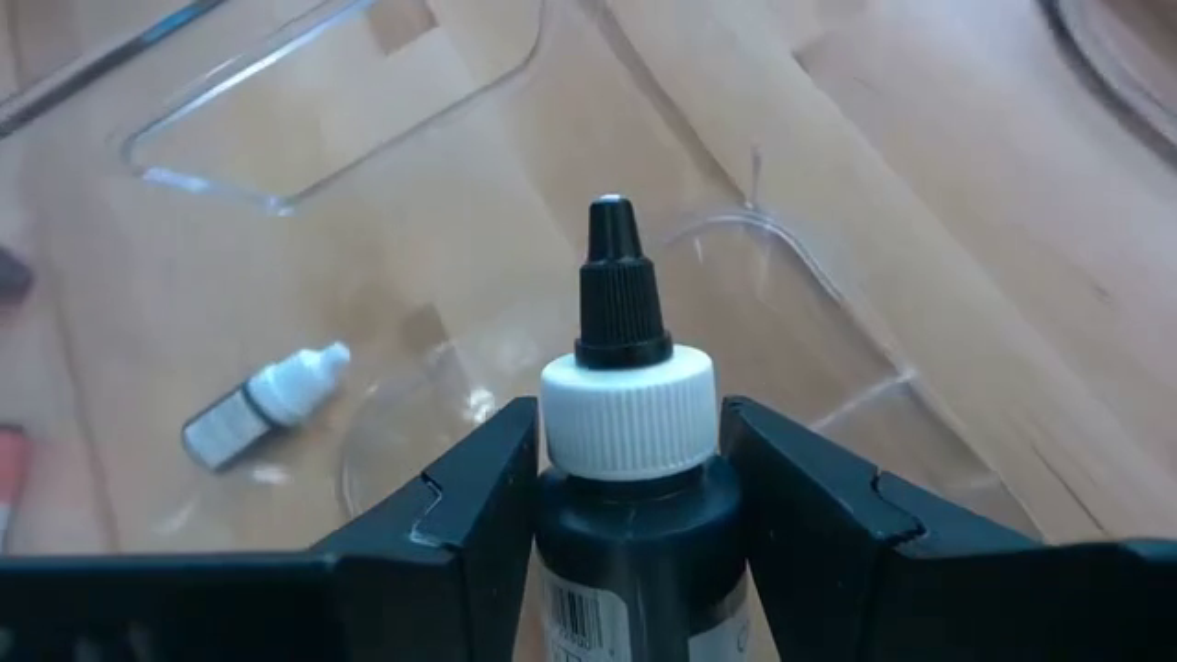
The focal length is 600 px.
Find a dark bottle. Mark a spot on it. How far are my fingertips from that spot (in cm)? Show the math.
Where the fingertips would meet: at (645, 432), depth ≈ 10.9 cm
Dark bottle: at (639, 543), depth ≈ 8.0 cm
Forward = object depth − fingertip depth = 8.0 − 10.9 = -2.9 cm
Right of the fingertips ≈ -0.4 cm
Down from the fingertips ≈ 1.0 cm
Straight-line distance = √(forward² + right² + down²) = √((-2.9)² + (-0.4)² + 1.0²) = 3.1 cm
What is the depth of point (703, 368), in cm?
8.8
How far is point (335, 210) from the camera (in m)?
0.197
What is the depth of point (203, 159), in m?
0.216
